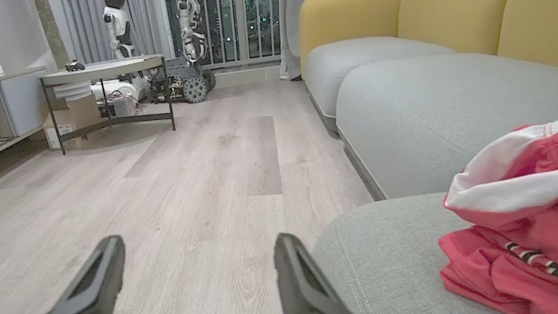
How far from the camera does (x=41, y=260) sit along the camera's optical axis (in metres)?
1.06

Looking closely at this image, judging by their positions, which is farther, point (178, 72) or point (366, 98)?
point (178, 72)

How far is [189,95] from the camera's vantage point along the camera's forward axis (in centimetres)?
324.3

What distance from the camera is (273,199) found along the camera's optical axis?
1379mm

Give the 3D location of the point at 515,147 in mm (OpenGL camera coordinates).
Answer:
(163, 5, -309)

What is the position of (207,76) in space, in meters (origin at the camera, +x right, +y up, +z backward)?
(-0.658, 0.740, -3.511)

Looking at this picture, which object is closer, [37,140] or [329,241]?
[329,241]

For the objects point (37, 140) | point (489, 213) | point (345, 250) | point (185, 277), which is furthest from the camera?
point (37, 140)

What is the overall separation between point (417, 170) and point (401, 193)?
10.5cm

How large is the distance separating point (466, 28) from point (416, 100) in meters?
1.04

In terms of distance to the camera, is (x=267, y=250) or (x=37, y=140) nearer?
(x=267, y=250)

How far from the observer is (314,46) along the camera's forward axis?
292.3 centimetres

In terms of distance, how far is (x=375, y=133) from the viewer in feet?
3.93

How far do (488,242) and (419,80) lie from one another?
969 mm

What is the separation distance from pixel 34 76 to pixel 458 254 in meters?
2.47

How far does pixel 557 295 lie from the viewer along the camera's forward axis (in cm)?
30.2

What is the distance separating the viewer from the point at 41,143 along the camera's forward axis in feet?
8.04

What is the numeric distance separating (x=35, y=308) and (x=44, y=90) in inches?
62.19

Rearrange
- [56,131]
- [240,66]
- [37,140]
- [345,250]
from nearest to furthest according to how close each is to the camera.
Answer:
[345,250] < [56,131] < [37,140] < [240,66]

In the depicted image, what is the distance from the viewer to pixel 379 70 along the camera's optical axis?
4.987 feet

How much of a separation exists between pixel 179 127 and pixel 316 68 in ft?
2.98

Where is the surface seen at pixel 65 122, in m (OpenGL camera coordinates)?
(-1.303, 0.219, -2.159)

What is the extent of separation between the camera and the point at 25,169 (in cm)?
194.6
